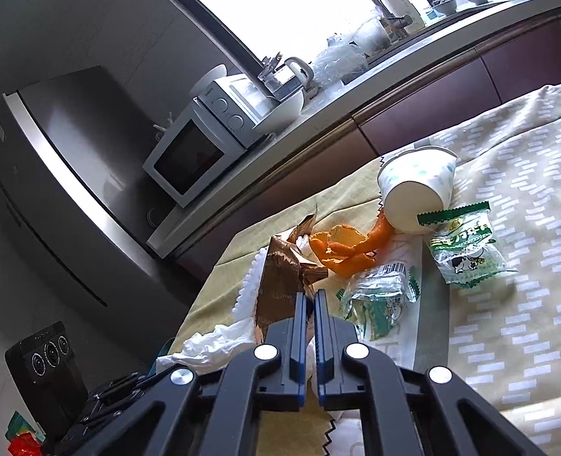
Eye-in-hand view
Looking at the spot at pixel (453, 315) and the spot at pixel (93, 249), the camera sits closer to the spot at pixel (453, 315).
Comparing the spot at pixel (277, 186) with the spot at pixel (152, 361), the object at greater depth is the spot at pixel (152, 361).
Relative to the camera, the spot at pixel (502, 61) sits at a depth of 34.3 centimetres.
Going straight from the spot at pixel (277, 186) to the spot at pixel (152, 361) covers 135.1 centimetres.
Seen from the camera, the spot at pixel (185, 49) lies at a depth of 94.7 centimetres.
Looking through the camera, the spot at pixel (196, 204) is about 83.4 centimetres away.
The distance from the spot at pixel (196, 204) to the spot at pixel (185, 49) is 74.0 centimetres.
